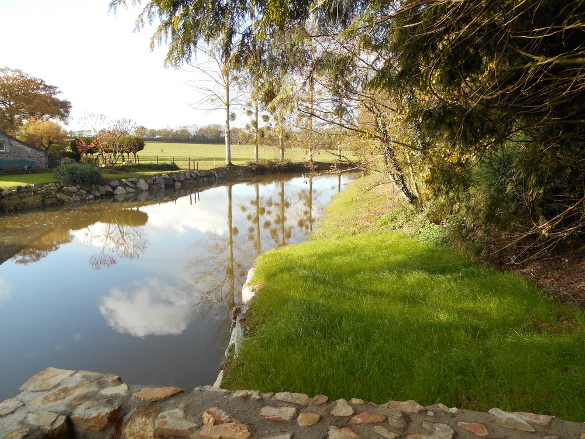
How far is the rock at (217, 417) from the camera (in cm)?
221.9
